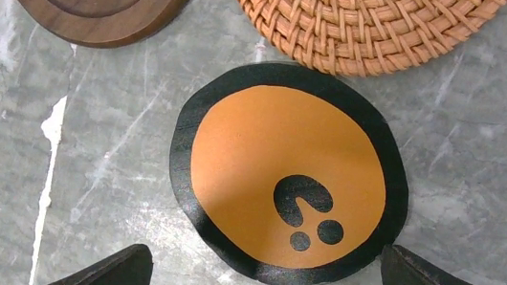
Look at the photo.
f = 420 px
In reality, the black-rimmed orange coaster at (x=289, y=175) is 8 centimeters wide.
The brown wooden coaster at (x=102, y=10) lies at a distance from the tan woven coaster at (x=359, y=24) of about 9 centimeters.
